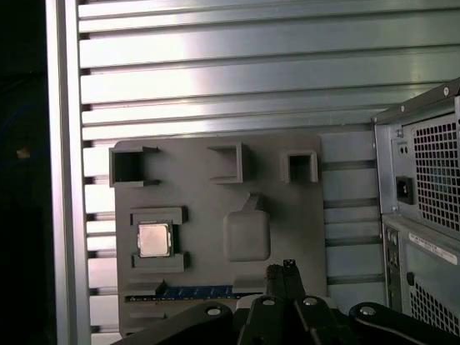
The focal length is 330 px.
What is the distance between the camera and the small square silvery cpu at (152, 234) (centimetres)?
Roughly 33.2 cm
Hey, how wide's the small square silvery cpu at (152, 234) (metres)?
Roughly 0.033 m
